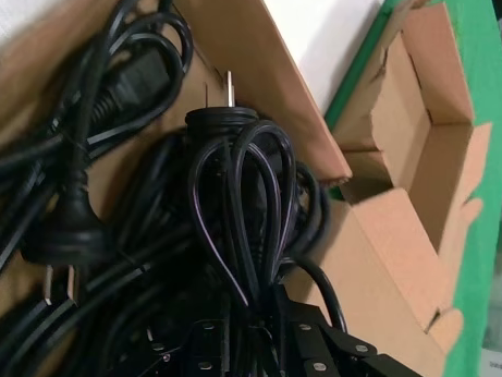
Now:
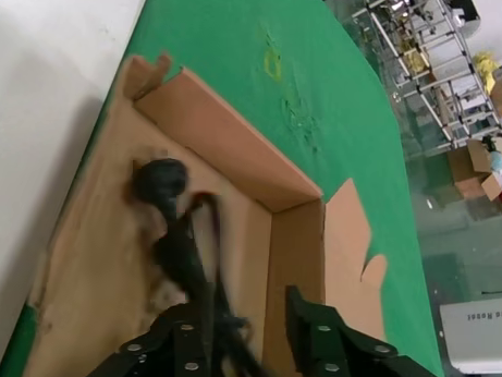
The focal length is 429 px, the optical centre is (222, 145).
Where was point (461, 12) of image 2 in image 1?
out of view
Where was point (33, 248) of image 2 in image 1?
[348, 58]
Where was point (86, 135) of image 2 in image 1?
[372, 19]
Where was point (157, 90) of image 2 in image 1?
[419, 9]
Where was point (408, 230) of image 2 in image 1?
[496, 210]
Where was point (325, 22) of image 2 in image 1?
[491, 28]
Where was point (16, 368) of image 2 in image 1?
[340, 102]
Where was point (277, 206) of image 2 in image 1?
[438, 119]
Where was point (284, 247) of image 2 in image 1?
[437, 144]
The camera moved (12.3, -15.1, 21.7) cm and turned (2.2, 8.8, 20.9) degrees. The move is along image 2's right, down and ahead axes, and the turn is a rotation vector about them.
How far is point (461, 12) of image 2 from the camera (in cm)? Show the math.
In image 1: out of view, so can't triangulate
Depth ≈ 399.7 cm
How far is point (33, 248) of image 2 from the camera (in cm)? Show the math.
In image 1: (348, 58)
Lens distortion: small
Without the rotation = (348, 58) rotated by (-2.2, -8.8, -20.9) degrees = (245, 51)
Parallax in x = 245 − 33 = 212 px
Pixels from centre = 245 − 222 = 23 px
Depth = (focal length × move right − pixels from centre × move ahead) / parallax = (429 × 12.3 − 23 × 21.7) / 212 = (5276.7 − 499.1) / 212 = 4777.6 / 212 = 22.5 cm
